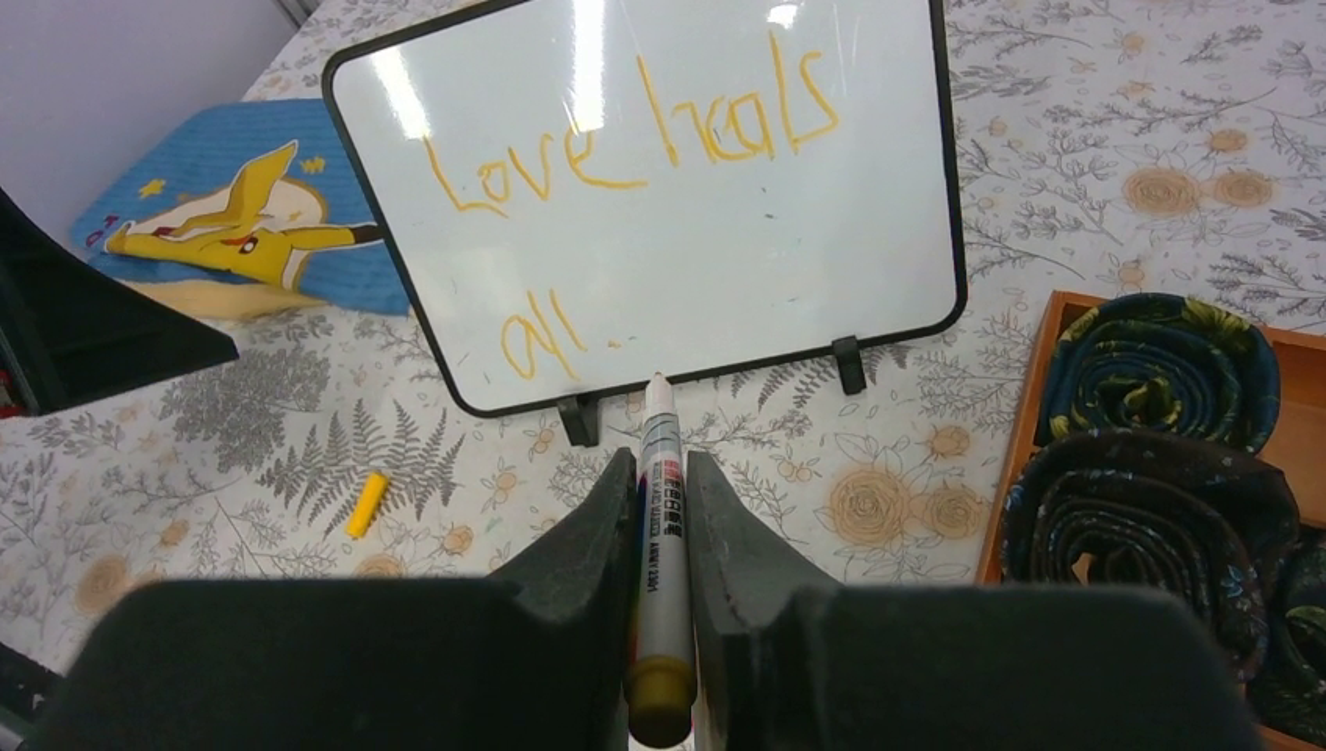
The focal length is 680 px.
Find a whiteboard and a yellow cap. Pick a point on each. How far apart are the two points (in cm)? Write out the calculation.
Whiteboard: at (655, 168), depth ~ 34.0 cm
Yellow cap: at (660, 684), depth ~ 8.5 cm
Difference in the image plane ~ 14.6 cm
Depth difference = 34.0 - 8.5 = 25.5 cm
Straight-line distance = sqrt(difference in the image plane**2 + depth difference**2) = sqrt(14.6**2 + 25.5**2) = 29.4 cm
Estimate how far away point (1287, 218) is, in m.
0.375
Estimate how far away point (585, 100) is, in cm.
32.9
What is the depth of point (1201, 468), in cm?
25.7
